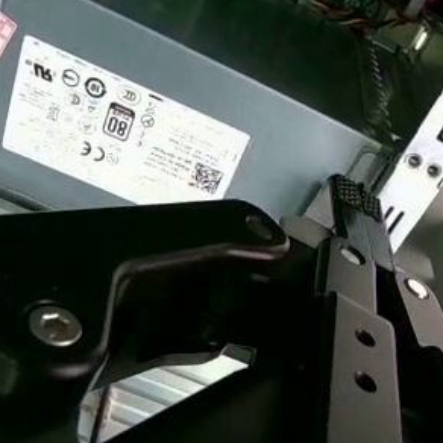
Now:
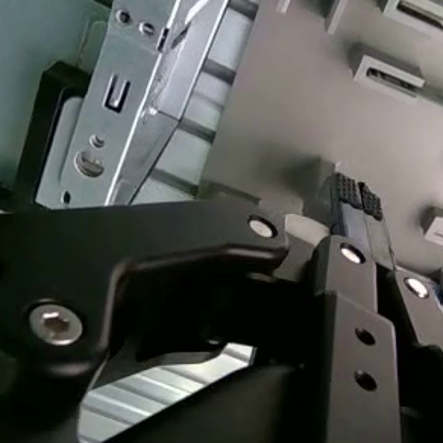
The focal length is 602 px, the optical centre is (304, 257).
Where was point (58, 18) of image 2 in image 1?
[330, 151]
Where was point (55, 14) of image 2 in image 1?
[328, 147]
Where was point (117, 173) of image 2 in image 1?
hidden
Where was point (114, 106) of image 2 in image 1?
hidden
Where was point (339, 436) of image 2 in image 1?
on the gripper
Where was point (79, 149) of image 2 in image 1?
hidden
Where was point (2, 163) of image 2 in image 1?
hidden
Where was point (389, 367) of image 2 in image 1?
on the gripper
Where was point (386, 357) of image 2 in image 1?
on the gripper
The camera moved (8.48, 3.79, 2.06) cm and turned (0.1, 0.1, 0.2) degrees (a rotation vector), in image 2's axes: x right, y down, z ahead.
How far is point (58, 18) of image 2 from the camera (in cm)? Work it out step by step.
Same point in image 1: (330, 151)
Lens distortion: small
Without the rotation = (330, 151) rotated by (-0.1, -0.1, -0.2) degrees = (329, 152)
Shift in x = 329 - 58 = 271 px
Pixels from centre = 329 - 304 = 25 px
Depth = (focal length * move right - pixels from centre * move ahead) / shift = (602 * 8.48 - 25 * 2.06) / 271 = (5104.96 - 51.5) / 271 = 5053.46 / 271 = 18.6 cm
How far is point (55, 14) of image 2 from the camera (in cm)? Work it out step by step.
Same point in image 1: (328, 147)
Lens distortion: small
Without the rotation = (328, 147) rotated by (-0.1, -0.1, -0.2) degrees = (327, 148)
Shift in x = 327 - 55 = 272 px
Pixels from centre = 327 - 304 = 23 px
Depth = (focal length * move right - pixels from centre * move ahead) / shift = (602 * 8.48 - 23 * 2.06) / 272 = (5104.96 - 47.38) / 272 = 5057.58 / 272 = 18.6 cm
